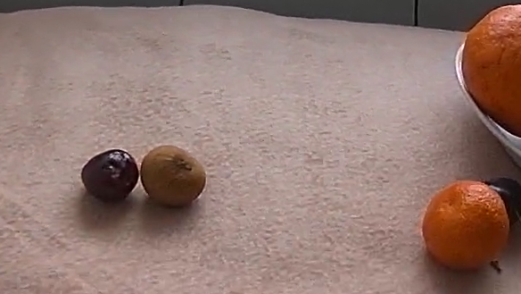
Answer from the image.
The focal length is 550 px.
Q: If the fingers spread to 58 millimeters, is the brown fruit located at (x=175, y=179) narrow enough for them? Return a boolean.
A: True
Q: Horizontal centring check: should the dark red fruit located at (x=110, y=174) move left or right, with the camera held still?
A: Right
Q: To place the brown fruit located at (x=175, y=179) at the horizontal centre of the image, should we move it left or right?
A: Right
